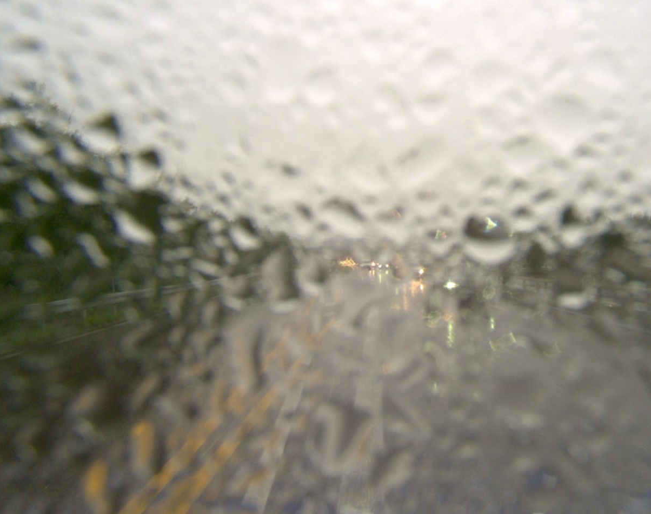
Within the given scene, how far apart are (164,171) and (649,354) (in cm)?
3122

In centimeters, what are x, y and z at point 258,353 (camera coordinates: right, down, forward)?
(-121, 184, 944)

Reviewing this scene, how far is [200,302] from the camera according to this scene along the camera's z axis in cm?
2552

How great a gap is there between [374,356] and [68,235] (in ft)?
49.9

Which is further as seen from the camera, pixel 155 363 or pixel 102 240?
pixel 102 240

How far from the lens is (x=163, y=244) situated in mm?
31489

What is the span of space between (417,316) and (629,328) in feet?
20.0

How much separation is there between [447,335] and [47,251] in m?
15.2

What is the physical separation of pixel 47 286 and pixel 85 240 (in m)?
3.20

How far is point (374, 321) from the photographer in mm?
13504

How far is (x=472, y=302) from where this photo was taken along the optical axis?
60.8 feet

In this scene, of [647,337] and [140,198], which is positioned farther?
[140,198]

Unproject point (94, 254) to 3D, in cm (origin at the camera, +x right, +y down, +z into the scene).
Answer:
(-969, -6, 2218)

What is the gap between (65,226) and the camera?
21097 mm

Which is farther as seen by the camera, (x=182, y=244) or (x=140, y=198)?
(x=182, y=244)

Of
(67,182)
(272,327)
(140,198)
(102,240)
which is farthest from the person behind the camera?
(140,198)

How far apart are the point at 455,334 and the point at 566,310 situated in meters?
4.76

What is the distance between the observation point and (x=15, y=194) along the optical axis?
17628 millimetres

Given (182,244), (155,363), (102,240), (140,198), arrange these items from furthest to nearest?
1. (182,244)
2. (140,198)
3. (102,240)
4. (155,363)

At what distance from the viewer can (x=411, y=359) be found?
8.24 m

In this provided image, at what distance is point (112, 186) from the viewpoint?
24289 mm

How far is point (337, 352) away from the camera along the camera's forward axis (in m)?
9.06

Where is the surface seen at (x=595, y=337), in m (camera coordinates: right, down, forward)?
(5.56, 1.66, 9.51)
